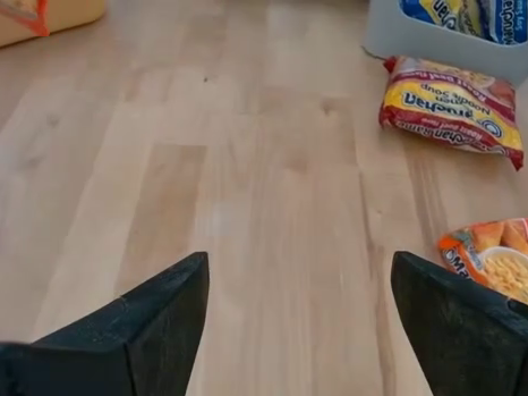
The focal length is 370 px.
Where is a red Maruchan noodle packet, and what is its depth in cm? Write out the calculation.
Location: (446, 102)
Opposite edges: (387, 85), (515, 126)
Size in pixels = sqrt((515 - 387)**2 + (126 - 85)**2) = 134 px
Physical size ~ 12.4 cm
Depth = focal length * physical size / size in pixels = 370 * 12.4 / 134 = 34.2 cm
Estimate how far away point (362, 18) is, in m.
0.465
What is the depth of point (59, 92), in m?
0.362
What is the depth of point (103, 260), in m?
0.271
